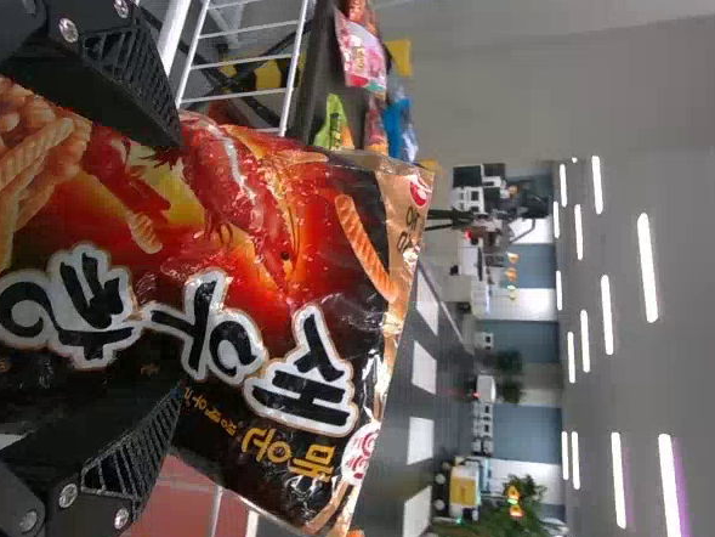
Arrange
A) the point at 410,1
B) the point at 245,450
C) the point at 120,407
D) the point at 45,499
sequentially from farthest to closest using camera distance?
the point at 410,1 → the point at 245,450 → the point at 120,407 → the point at 45,499

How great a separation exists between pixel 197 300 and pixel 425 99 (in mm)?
1916

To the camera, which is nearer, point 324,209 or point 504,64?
point 324,209

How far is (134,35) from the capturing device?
0.127 metres

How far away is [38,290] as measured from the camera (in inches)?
6.44

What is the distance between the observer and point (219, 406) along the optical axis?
0.174m

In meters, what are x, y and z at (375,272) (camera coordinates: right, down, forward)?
(0.007, 0.002, 0.185)

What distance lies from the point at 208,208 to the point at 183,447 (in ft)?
0.292

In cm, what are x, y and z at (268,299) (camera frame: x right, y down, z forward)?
(-3.2, 1.1, 17.3)

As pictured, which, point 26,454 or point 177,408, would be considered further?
point 177,408

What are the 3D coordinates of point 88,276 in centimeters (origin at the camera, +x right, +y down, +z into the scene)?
(-9.3, 0.3, 16.6)

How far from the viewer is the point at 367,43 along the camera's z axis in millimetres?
1142

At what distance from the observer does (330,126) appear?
3.242 ft

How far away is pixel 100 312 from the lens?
0.546 ft

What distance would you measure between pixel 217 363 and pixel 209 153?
77mm

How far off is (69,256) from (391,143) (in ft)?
4.561

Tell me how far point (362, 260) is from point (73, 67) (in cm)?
10.8

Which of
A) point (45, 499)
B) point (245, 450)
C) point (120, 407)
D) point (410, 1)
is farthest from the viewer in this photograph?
point (410, 1)

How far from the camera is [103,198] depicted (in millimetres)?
170

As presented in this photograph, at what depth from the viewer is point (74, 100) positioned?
13.0 cm

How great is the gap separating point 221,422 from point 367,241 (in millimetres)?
85

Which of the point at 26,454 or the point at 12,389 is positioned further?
the point at 12,389

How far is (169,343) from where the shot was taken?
0.170 metres
